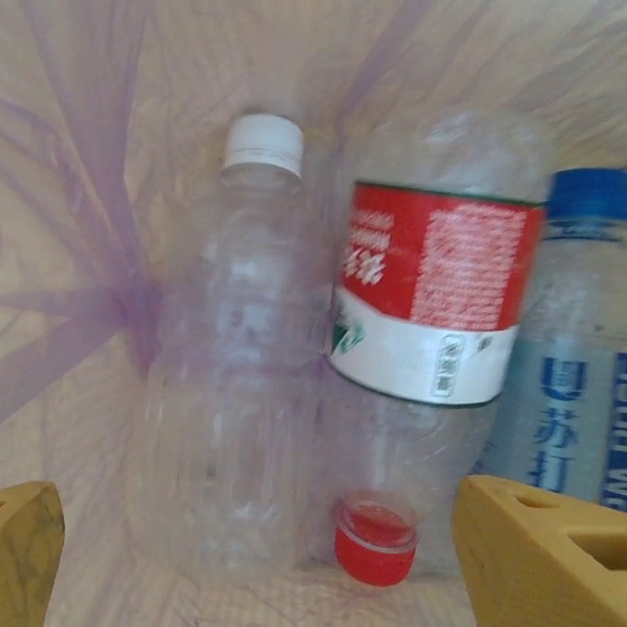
[request] Looking at the front of a transparency of this image, is the blue-capped bottle at x=592, y=405 on the left or right of the red-labelled bottle at x=429, y=314?
[reply] right
[request] If a strip of tape covers one side edge of the picture far enough to hide the red-labelled bottle at x=429, y=314 but not the blue-capped bottle at x=592, y=405, which edge is it on: left or right?
[reply] left
